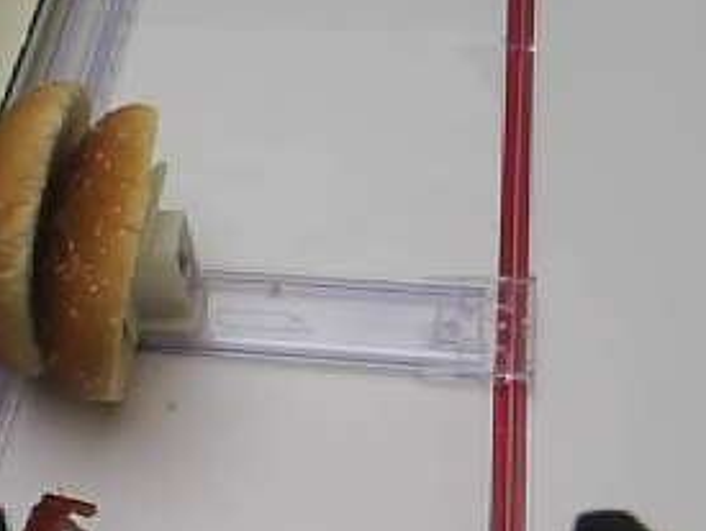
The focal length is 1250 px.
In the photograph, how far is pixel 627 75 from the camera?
0.481 metres

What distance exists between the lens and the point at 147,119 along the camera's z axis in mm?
366

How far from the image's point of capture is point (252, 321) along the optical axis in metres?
0.416

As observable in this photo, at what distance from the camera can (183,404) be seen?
397mm

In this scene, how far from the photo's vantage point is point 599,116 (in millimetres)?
469

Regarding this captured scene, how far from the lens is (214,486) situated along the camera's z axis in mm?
379

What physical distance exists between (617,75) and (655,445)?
159 mm

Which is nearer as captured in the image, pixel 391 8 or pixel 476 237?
pixel 476 237

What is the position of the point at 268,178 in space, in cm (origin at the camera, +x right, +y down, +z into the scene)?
(-3.1, -3.2, 45.4)

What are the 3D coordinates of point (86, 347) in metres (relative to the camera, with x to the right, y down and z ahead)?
(-0.075, 0.023, 0.348)

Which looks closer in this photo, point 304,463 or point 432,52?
point 304,463

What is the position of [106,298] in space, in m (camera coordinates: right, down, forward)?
(-0.067, 0.009, 0.339)

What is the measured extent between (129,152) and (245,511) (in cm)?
11.2

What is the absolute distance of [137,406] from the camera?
0.397 m

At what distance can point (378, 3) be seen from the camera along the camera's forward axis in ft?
1.674

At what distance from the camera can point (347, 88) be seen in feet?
1.578

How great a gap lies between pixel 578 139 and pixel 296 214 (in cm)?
10.8

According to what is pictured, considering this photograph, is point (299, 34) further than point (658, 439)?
Yes

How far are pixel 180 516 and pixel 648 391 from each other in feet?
0.491

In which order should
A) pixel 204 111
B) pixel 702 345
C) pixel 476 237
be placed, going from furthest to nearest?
pixel 204 111, pixel 476 237, pixel 702 345

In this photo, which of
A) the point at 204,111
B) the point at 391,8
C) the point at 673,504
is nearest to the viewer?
the point at 673,504

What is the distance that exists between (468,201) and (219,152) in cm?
9.4

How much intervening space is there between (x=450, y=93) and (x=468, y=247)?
0.245ft
